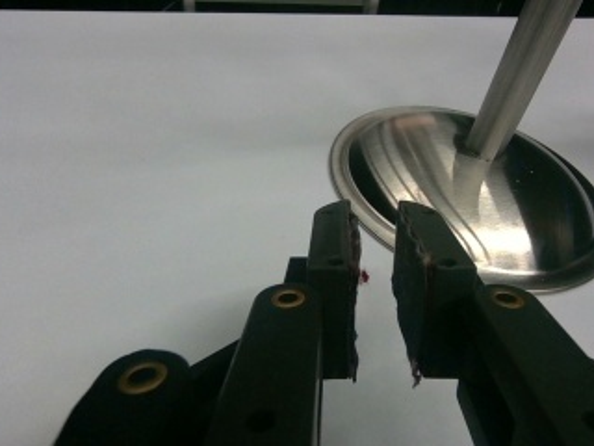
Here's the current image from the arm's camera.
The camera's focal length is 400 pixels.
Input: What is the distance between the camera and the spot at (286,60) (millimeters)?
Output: 294 millimeters.
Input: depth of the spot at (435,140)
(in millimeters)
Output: 220 millimeters.
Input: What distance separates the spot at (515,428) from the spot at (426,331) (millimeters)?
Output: 25 millimeters.
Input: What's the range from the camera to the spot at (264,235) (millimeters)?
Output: 168 millimeters.
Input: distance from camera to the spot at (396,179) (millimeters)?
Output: 193 millimeters.
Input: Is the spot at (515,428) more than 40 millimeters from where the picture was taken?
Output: Yes.
